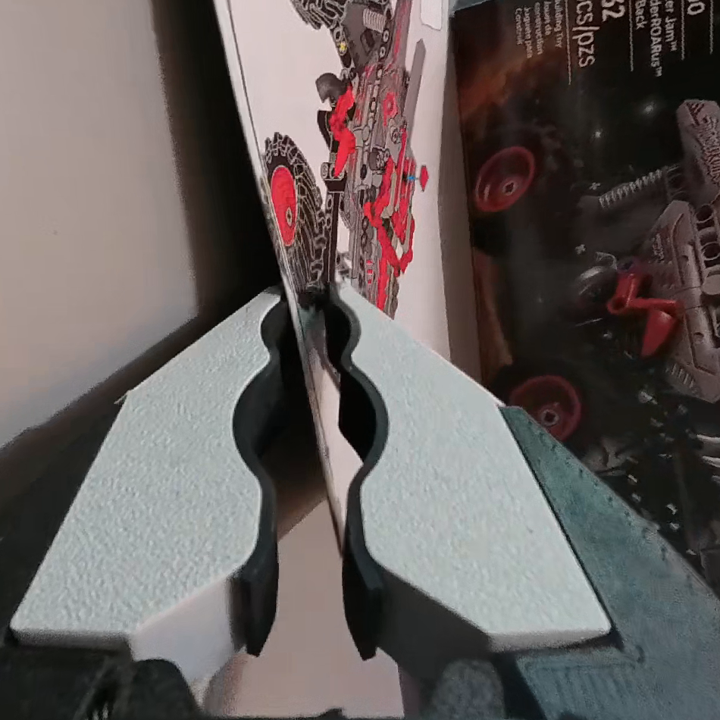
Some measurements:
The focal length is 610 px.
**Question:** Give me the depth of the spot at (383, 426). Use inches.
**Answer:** 3.6in

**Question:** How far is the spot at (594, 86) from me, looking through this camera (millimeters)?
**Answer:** 220mm

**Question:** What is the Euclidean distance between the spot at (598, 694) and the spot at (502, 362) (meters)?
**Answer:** 0.214m

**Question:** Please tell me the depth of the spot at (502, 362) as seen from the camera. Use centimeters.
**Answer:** 27.0cm

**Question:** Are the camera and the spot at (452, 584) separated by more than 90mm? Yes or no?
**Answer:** no

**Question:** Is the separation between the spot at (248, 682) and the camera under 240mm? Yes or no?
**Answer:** yes

